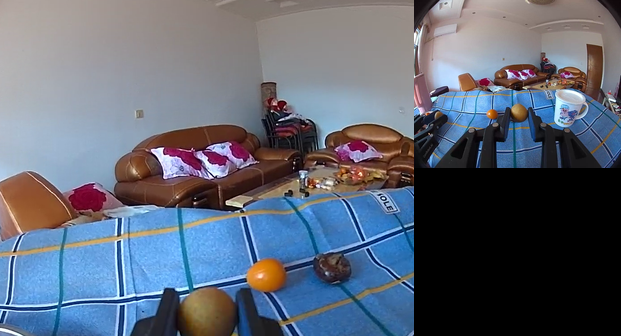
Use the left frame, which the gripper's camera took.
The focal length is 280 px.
The range from the camera to the round yellow-brown fruit at <207, 318> is 3.6 inches.
The dark wrinkled fruit at <332, 268> sits 10.0 inches from the camera.
The distance from the camera to point <237, 231> is 12.3 inches.
